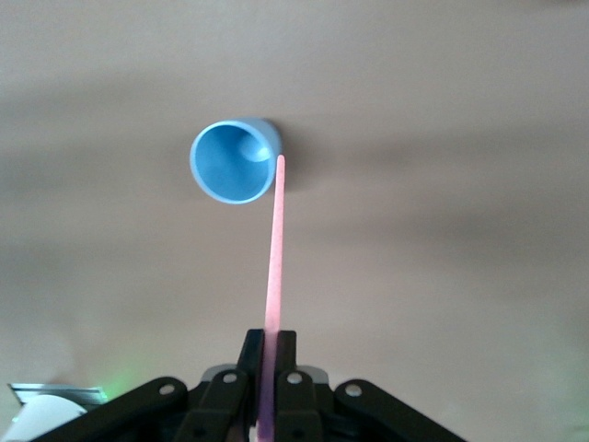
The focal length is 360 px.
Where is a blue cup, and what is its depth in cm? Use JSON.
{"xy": [234, 154], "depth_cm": 41.5}
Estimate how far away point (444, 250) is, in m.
0.448
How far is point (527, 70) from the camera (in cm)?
35.5
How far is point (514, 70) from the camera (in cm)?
35.6
